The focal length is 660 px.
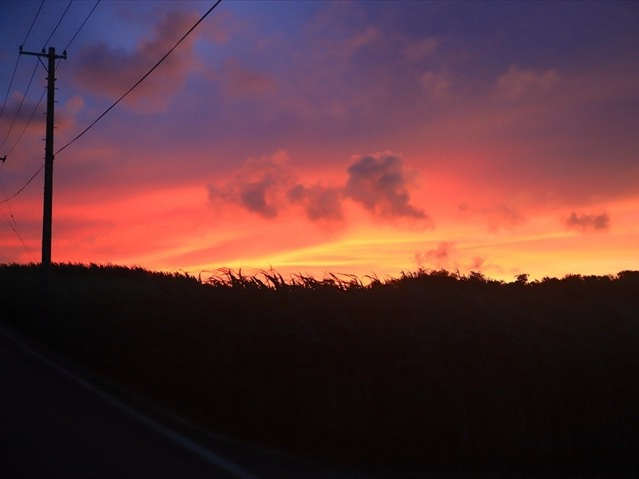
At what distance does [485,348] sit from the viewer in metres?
10.5

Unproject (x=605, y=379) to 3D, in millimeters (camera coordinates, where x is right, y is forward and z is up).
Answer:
(4885, 11151, -2393)

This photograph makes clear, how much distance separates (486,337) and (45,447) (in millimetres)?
6665

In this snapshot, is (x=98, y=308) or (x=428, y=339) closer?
(x=428, y=339)

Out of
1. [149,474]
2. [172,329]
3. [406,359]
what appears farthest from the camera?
[172,329]

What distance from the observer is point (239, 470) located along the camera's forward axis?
288 inches

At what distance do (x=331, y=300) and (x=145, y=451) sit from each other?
468 centimetres

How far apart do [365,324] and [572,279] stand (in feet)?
76.7

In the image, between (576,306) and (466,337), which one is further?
(576,306)

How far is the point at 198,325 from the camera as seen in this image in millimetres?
12538

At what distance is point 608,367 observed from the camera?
1157cm

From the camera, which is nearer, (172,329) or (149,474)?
(149,474)

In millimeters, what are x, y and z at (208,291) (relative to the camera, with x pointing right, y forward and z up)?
(-2280, 13569, -1070)

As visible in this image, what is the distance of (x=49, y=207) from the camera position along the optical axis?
74.0ft

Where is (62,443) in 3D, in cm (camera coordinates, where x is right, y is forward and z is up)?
(-319, 824, -254)

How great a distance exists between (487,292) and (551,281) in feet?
53.1

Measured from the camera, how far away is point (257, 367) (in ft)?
35.7

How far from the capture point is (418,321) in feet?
35.8

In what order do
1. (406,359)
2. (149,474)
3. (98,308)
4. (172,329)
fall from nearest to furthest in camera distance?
1. (149,474)
2. (406,359)
3. (172,329)
4. (98,308)

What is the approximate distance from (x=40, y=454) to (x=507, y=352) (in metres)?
6.96

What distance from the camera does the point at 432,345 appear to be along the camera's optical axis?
10335 millimetres

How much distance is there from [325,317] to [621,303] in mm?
9286

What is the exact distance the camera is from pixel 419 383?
10004 millimetres
